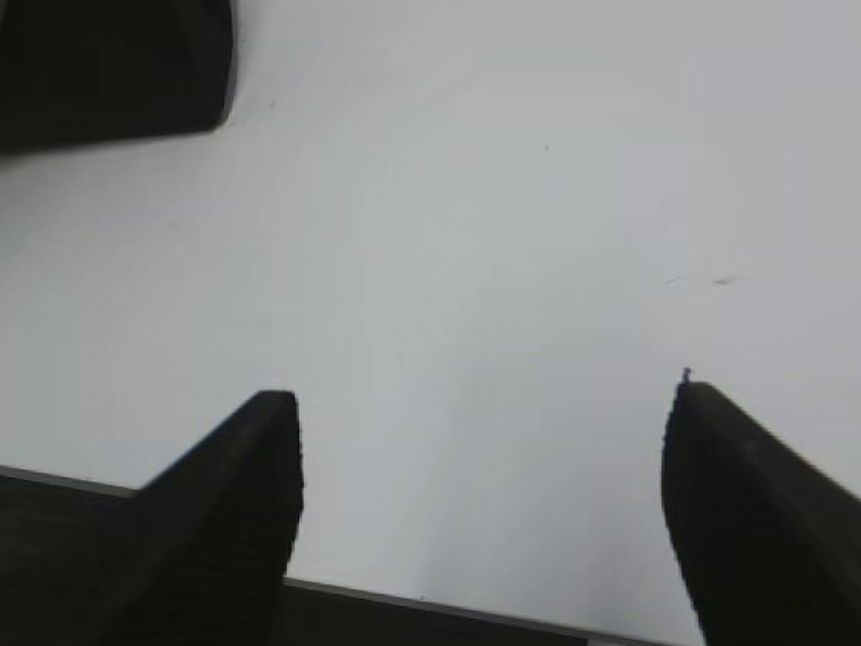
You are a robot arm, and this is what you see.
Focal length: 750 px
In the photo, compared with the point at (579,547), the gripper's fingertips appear higher.
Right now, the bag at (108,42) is 36.3 cm from the gripper tips.
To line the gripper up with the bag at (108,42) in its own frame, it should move 18.7 cm left and 2.8 cm up.
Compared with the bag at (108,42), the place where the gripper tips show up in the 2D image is lower.
